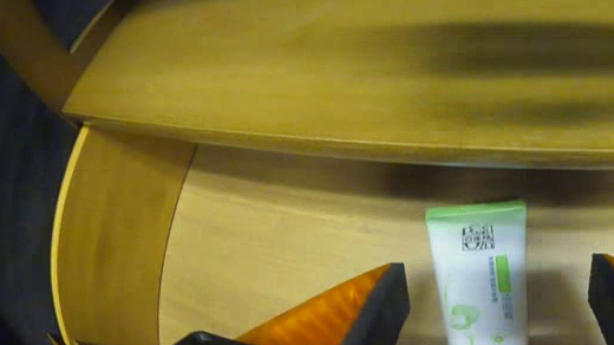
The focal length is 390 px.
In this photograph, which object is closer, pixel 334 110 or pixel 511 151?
pixel 511 151

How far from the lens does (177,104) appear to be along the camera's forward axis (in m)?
0.176

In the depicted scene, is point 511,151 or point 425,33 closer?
point 511,151

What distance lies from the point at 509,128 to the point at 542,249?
117 millimetres

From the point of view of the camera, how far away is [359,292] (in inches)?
5.33

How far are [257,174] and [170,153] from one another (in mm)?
79

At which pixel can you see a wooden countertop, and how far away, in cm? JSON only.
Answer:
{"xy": [508, 32], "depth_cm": 11.1}

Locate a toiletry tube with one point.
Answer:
[481,310]

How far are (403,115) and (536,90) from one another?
0.043 m

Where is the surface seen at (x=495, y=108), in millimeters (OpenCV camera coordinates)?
(55, -22, 102)

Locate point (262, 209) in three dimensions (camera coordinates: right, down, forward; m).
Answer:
(-0.031, 0.028, 0.260)

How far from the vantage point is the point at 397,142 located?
11.3cm

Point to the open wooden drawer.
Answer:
(108, 245)

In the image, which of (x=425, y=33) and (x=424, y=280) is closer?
(x=425, y=33)

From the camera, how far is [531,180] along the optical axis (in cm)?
19.1

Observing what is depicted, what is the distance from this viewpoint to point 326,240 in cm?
23.1

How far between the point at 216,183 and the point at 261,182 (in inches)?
1.67

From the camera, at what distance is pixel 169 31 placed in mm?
218

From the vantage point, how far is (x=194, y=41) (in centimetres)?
19.6

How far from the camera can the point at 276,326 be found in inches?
4.50
